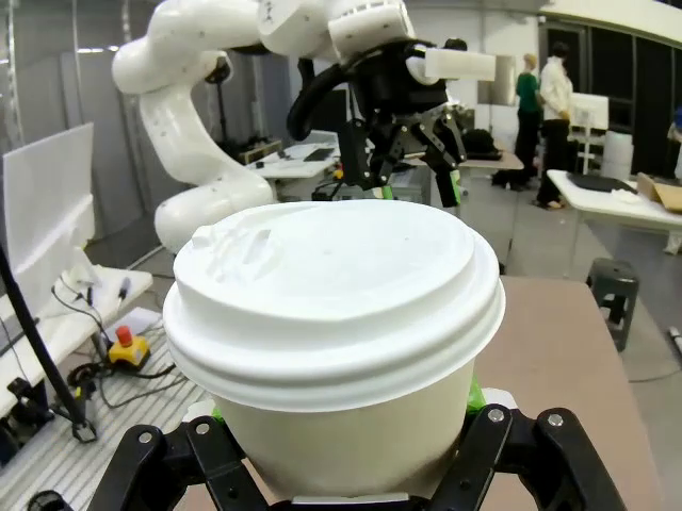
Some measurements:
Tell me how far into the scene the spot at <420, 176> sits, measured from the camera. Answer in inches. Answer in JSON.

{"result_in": 88.9}

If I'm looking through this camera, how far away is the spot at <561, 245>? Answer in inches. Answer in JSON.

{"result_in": 119.9}

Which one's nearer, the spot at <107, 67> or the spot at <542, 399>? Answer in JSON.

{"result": "spot at <542, 399>"}

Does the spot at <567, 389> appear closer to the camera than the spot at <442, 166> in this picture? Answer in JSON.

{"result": false}

